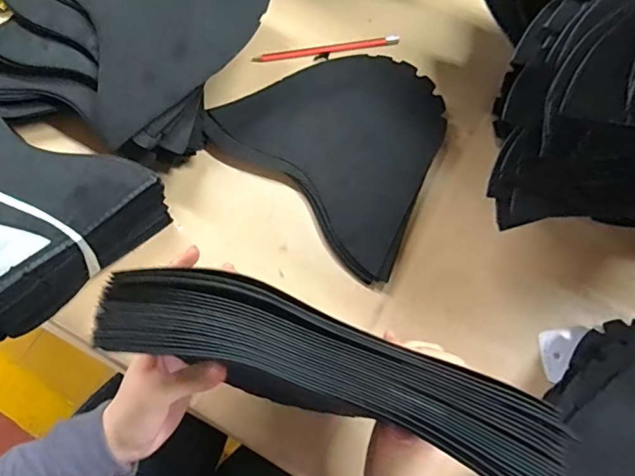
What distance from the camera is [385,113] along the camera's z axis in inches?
22.22

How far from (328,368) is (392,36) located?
462 millimetres

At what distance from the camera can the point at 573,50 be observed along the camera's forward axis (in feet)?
1.216

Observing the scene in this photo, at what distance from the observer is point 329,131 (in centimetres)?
55.8

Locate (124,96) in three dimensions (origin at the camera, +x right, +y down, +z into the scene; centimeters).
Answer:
(-20.0, -14.7, 48.8)

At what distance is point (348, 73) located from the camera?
1.891 ft

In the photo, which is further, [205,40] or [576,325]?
[576,325]

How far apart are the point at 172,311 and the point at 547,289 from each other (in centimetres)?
41.9

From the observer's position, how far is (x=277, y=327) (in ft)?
0.978

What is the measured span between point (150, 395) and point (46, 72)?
38.4cm

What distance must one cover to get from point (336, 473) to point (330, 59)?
448 mm

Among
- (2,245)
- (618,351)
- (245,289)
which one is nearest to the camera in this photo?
(245,289)

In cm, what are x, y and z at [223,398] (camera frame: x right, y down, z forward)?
(-9.3, 15.6, 47.4)

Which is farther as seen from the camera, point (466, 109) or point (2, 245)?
point (466, 109)

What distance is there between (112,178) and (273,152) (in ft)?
0.594

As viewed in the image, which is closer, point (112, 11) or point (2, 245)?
point (2, 245)

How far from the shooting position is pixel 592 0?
0.369m

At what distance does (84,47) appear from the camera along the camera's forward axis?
49.5cm

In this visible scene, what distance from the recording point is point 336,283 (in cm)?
52.7

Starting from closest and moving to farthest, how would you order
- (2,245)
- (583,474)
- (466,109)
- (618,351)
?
(2,245), (583,474), (618,351), (466,109)

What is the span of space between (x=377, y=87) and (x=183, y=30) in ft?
0.723

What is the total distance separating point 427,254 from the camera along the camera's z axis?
55.1 centimetres

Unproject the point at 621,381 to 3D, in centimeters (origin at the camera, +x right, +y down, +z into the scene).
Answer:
(25.3, 12.3, 47.9)
